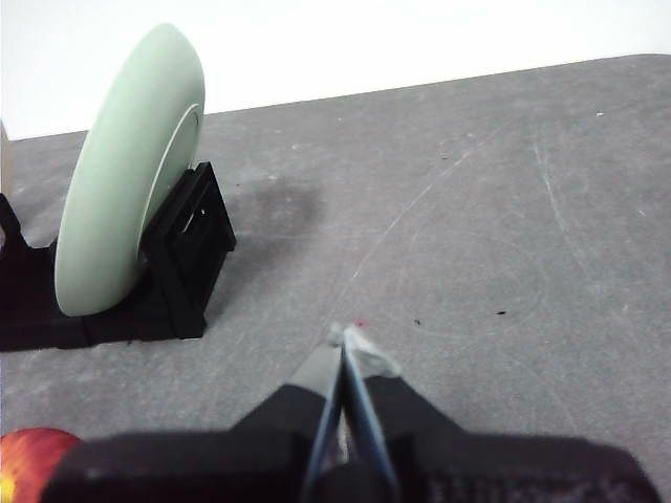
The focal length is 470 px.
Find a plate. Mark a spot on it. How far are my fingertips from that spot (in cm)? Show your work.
Where the fingertips would meet: at (343, 341), depth ≈ 13.4 cm
Plate: at (138, 149), depth ≈ 22.6 cm
Forward = object depth - fingertip depth = 22.6 - 13.4 = 9.2 cm
Right of the fingertips ≈ -9.7 cm
Down from the fingertips ≈ -7.4 cm
Distance = √(forward² + right² + down²) = √(9.2² + (-9.7)² + (-7.4)²) = 15.3 cm
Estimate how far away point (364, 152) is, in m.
0.546
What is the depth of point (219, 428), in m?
0.257
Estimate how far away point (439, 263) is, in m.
0.351
